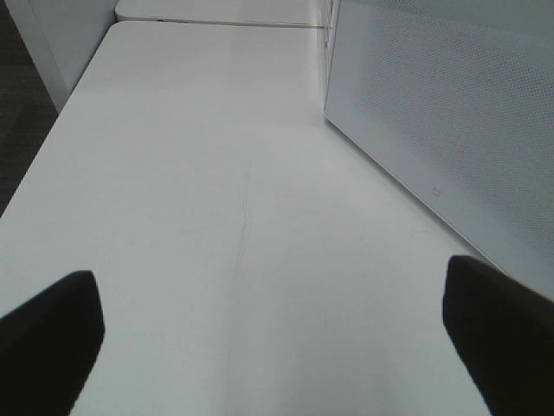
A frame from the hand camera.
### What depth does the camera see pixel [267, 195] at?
Pixel [267, 195] appears at a camera distance of 48.6 cm.

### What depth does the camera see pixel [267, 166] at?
Pixel [267, 166] appears at a camera distance of 51.7 cm.

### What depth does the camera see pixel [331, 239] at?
Pixel [331, 239] appears at a camera distance of 44.5 cm.

